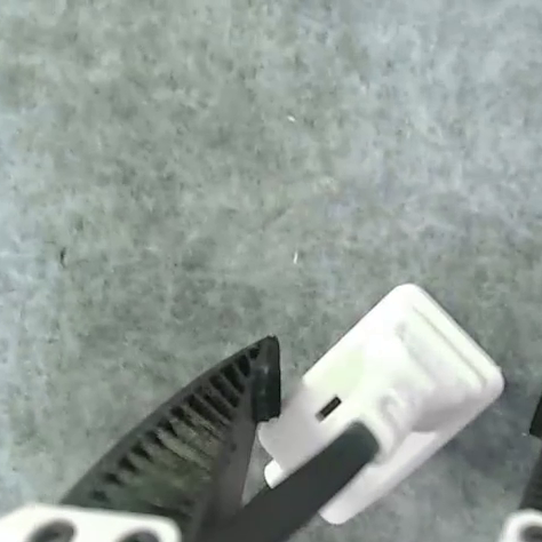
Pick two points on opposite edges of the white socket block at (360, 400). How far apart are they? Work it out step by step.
Real span ≈ 3.1 cm
Edges: (321, 359), (420, 464)
Apparent span = √((420 - 321)² + (464 - 359)²) = 144 px
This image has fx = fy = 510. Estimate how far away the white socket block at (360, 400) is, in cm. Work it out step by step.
Distance from the camera = focal length × real span / apparent span = 510 × 3.1 / 144 = 11.0 cm
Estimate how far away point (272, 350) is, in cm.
11.7
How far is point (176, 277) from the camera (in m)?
0.137
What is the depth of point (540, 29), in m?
0.115
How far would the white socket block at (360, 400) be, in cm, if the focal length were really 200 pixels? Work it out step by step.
Distance from the camera = focal length × real span / apparent span = 200 × 3.1 / 144 = 4.3 cm
